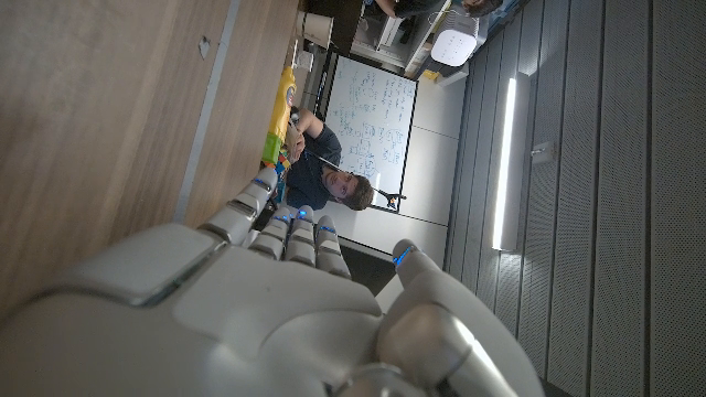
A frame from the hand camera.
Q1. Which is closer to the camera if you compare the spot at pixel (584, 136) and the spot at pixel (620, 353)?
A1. The spot at pixel (620, 353)

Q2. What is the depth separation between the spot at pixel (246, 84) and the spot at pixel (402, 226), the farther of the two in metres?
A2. 2.07 metres

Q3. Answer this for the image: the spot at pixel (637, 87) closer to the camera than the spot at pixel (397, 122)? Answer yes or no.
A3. Yes

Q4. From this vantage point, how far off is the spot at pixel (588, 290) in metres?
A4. 1.23 metres

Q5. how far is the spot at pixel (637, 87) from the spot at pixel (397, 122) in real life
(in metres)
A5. 1.42 metres

